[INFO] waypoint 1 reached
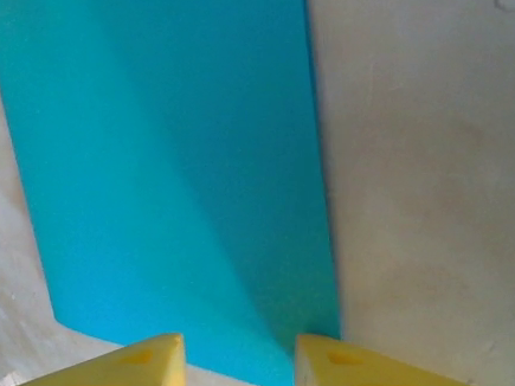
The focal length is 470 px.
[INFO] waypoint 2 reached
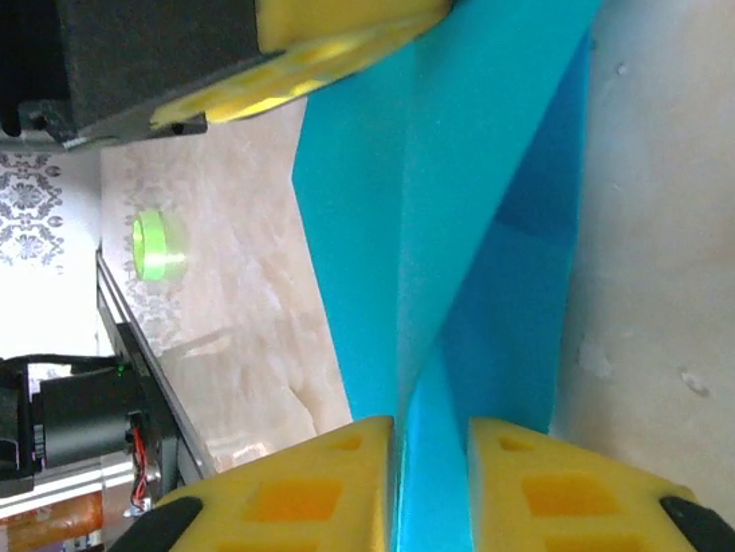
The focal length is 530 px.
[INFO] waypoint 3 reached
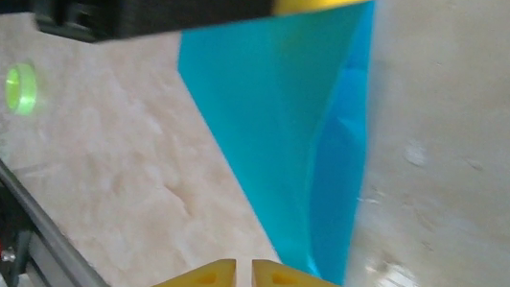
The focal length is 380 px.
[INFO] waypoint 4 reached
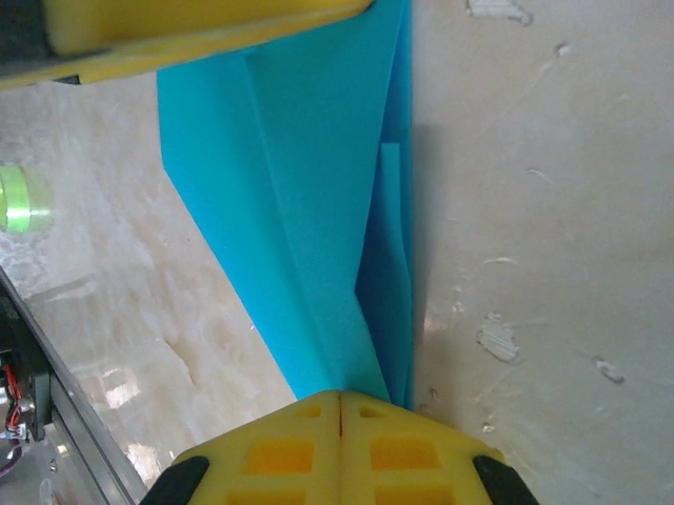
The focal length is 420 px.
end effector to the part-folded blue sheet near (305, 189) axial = 2.2cm.
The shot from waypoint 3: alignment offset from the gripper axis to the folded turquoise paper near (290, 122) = Right: 1.8cm, up: 1.4cm.
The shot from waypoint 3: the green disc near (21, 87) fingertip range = 30.7cm.
